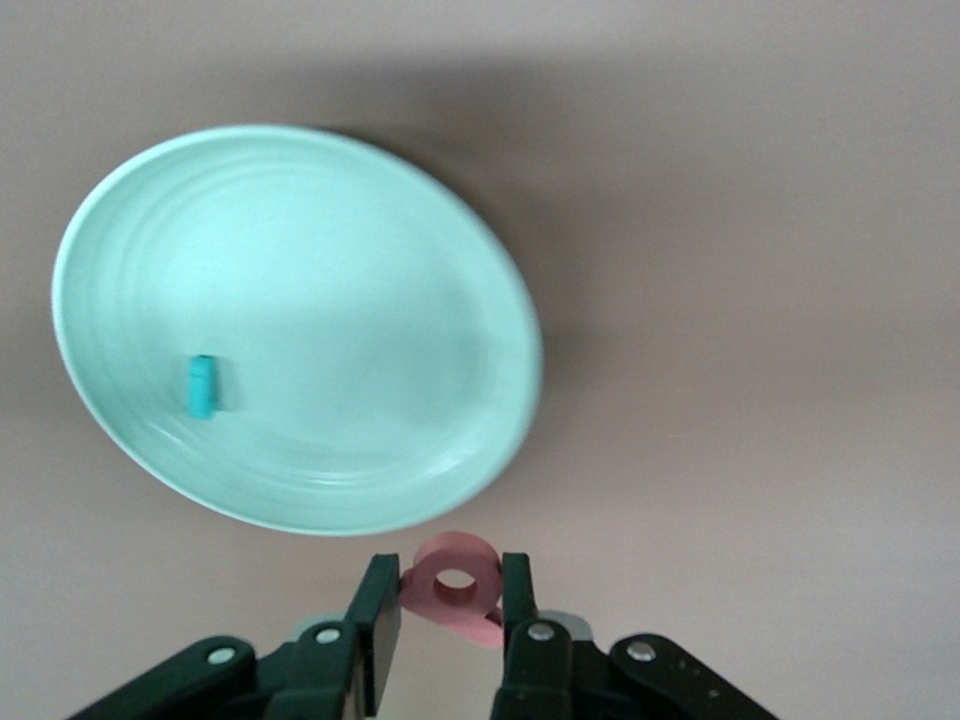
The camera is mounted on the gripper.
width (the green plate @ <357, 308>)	0.196 metres
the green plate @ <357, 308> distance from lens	0.254 metres
